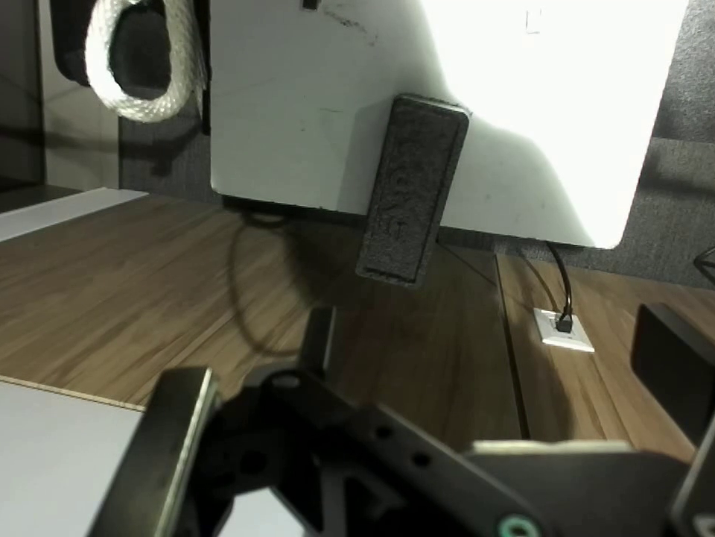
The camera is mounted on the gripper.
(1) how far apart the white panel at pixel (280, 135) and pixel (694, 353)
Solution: ~32.1 cm.
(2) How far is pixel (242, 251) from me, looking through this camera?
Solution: ~111.9 cm.
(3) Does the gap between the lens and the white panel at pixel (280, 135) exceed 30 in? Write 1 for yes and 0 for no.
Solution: 0
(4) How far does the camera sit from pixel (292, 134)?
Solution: ~39.1 cm.
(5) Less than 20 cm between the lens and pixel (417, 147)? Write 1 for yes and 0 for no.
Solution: 0
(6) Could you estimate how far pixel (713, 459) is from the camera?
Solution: ~8.2 cm.
